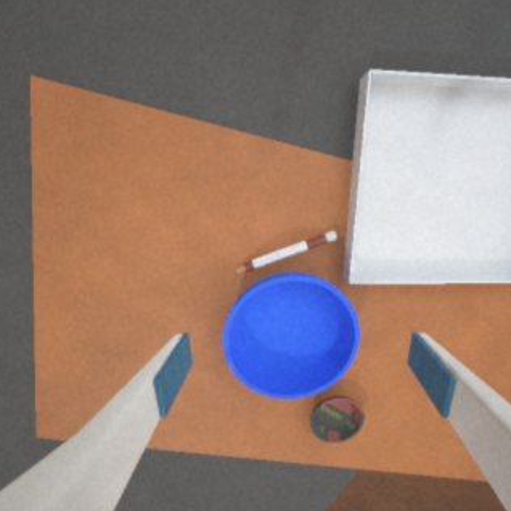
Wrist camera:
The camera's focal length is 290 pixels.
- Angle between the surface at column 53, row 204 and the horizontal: 0°
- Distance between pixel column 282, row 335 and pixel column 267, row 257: 7.0 centimetres
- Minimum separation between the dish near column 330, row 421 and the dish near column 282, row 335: 3.1 centimetres
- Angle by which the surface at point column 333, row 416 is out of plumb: 90°
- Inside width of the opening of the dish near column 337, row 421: 4.8 centimetres
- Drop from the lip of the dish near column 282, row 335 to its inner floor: 2.5 centimetres
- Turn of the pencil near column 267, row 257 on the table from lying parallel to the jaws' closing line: 19°
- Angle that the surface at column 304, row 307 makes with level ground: 0°
